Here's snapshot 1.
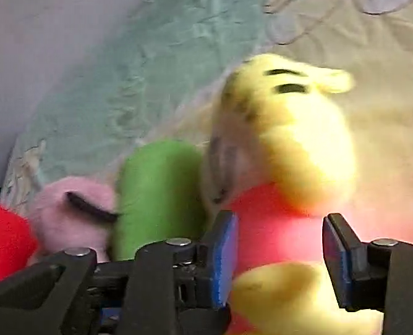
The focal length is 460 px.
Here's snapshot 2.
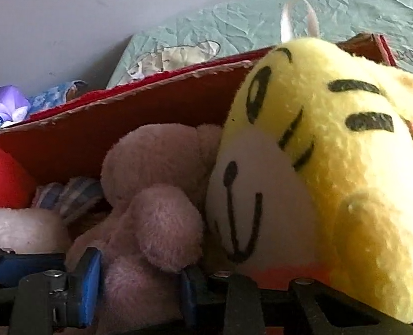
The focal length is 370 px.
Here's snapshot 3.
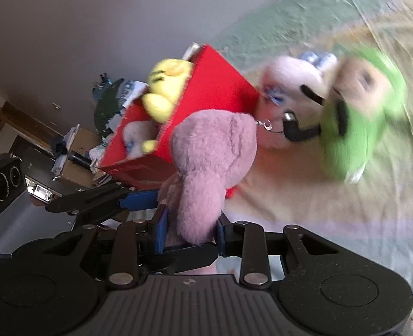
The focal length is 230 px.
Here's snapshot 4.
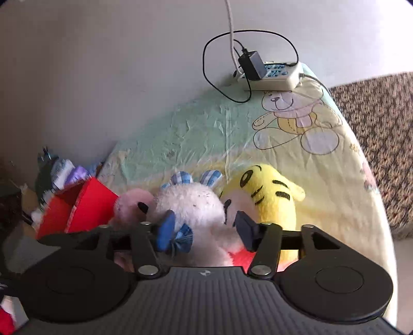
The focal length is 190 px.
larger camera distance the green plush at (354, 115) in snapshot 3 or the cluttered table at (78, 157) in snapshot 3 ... the cluttered table
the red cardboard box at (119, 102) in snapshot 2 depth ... 22.2 centimetres
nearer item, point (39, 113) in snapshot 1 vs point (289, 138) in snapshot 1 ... point (289, 138) in snapshot 1
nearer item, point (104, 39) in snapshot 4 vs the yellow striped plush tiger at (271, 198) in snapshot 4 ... the yellow striped plush tiger at (271, 198) in snapshot 4
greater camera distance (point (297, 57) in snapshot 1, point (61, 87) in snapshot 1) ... point (61, 87) in snapshot 1
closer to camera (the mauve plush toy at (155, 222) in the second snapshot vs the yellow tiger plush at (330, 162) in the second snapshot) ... the yellow tiger plush
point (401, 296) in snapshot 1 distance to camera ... 7.1 centimetres
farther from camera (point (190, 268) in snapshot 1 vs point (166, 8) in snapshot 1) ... point (166, 8) in snapshot 1
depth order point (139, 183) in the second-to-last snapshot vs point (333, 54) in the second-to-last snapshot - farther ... point (139, 183) in the second-to-last snapshot
